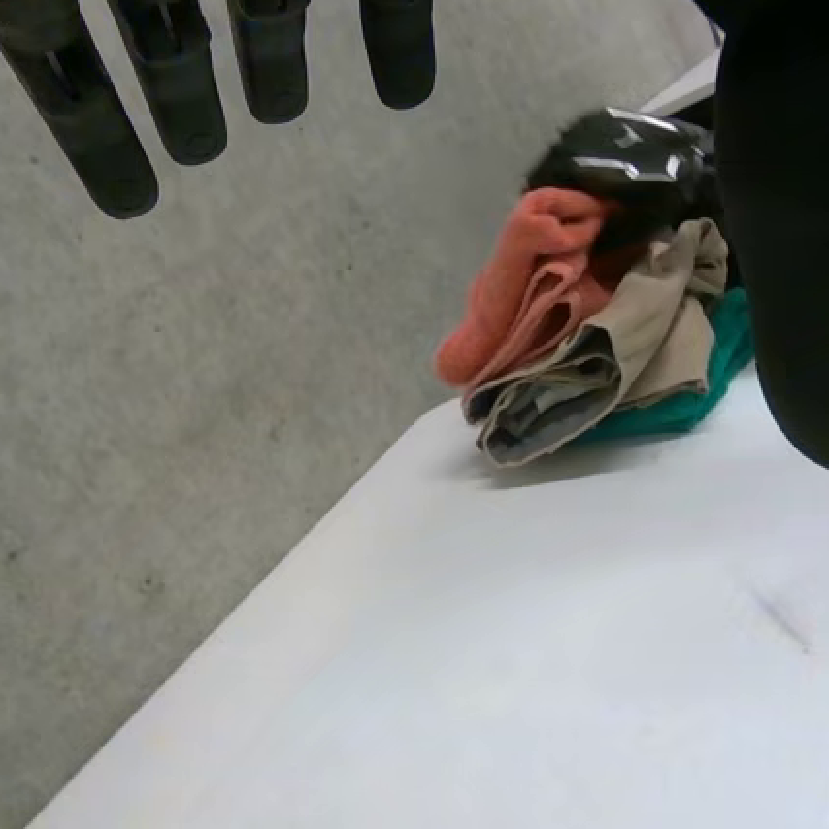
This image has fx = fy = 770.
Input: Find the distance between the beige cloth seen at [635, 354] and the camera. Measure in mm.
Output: 539 mm
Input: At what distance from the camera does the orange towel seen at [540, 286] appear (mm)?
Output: 583 mm
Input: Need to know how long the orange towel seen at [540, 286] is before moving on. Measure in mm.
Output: 158 mm
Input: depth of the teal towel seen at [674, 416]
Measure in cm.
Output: 58.5 cm
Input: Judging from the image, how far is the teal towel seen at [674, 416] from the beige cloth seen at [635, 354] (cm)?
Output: 7.8 cm
